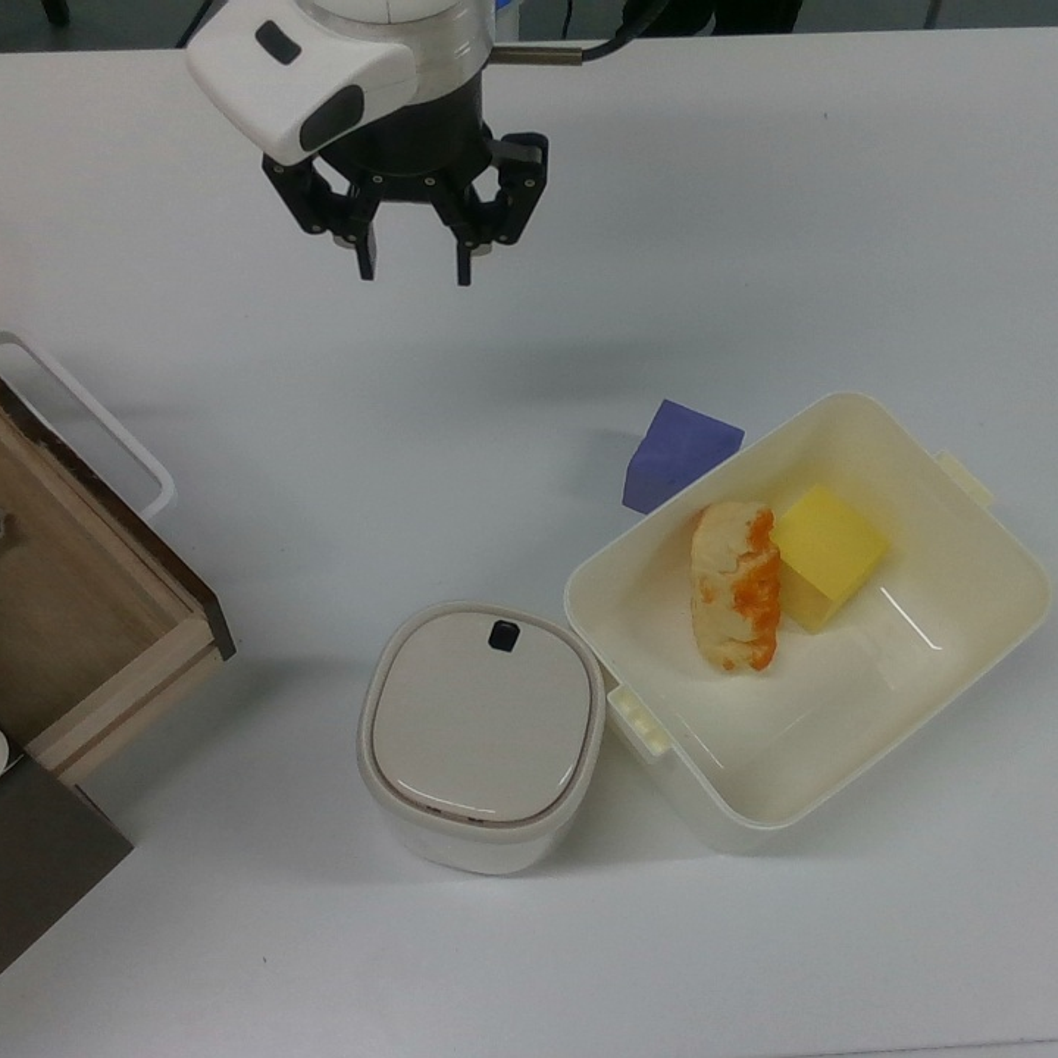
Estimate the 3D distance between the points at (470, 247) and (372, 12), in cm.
20.2
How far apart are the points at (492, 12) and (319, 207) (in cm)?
17.2
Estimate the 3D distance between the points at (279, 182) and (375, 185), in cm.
5.1
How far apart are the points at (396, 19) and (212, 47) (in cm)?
7.7
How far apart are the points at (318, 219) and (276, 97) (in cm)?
16.1
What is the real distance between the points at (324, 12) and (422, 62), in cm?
4.3
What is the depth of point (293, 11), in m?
0.52
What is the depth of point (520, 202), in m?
0.65
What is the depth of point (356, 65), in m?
0.51
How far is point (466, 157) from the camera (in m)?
0.62
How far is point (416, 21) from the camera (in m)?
0.50
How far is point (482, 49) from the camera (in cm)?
54.5
